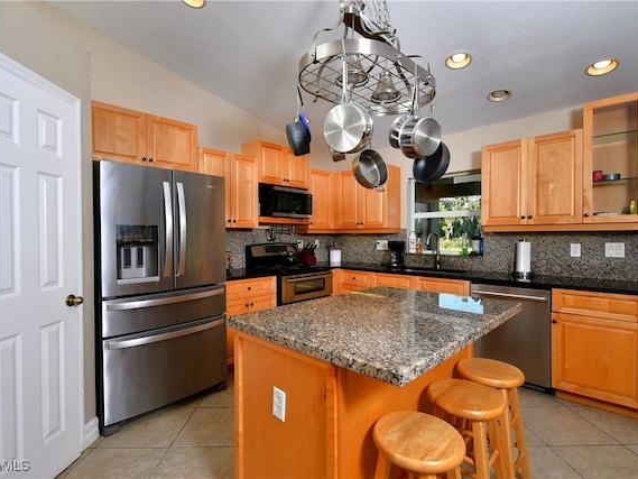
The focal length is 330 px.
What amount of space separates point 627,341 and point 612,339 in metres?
0.07

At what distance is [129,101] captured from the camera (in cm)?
293

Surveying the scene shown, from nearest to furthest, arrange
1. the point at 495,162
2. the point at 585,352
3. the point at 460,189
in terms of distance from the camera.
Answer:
the point at 585,352 → the point at 495,162 → the point at 460,189

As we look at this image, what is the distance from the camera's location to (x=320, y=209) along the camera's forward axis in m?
4.21

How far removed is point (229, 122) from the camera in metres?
3.67

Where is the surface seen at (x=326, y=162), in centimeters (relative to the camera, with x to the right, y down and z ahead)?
(10, -112, 472)

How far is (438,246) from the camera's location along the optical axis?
12.7ft

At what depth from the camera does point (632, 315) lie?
90.7 inches

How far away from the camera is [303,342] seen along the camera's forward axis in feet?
3.63

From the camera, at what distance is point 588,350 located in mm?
2458

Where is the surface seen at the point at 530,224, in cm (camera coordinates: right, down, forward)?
(184, -13, 290)

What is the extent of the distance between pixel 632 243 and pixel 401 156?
2.29 meters

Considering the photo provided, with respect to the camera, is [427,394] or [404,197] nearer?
[427,394]

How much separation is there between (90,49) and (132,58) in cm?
34

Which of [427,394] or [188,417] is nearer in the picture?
[427,394]

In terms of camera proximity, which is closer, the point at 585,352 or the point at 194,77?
the point at 585,352

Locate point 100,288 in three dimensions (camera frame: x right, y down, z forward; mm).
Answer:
(-1410, 317, 2065)

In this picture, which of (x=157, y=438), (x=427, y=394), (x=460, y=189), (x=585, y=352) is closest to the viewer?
(x=427, y=394)

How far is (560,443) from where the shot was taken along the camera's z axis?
81.0 inches

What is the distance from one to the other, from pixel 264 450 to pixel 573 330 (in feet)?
8.01

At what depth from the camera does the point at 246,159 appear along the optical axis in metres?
3.39

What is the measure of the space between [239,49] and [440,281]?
2696 millimetres

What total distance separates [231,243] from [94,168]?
5.56ft
